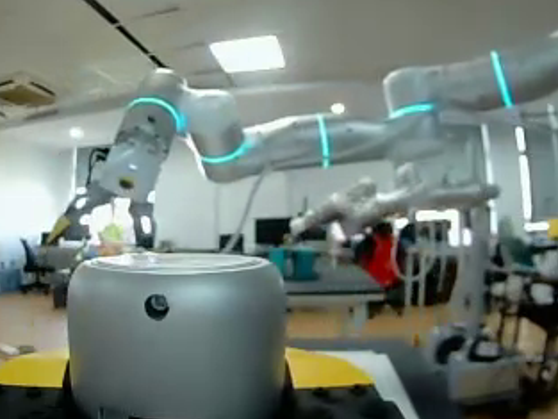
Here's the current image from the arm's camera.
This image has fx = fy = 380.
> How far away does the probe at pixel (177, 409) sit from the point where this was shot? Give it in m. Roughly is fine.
0.07 meters
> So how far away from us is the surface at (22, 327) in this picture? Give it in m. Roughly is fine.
2.96 meters
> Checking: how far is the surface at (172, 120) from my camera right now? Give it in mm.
615 millimeters
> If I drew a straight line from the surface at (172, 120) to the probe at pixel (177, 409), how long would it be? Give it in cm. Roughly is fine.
60 centimeters
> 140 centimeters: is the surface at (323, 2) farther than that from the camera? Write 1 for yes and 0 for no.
1
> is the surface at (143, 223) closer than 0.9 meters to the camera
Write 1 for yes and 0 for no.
1
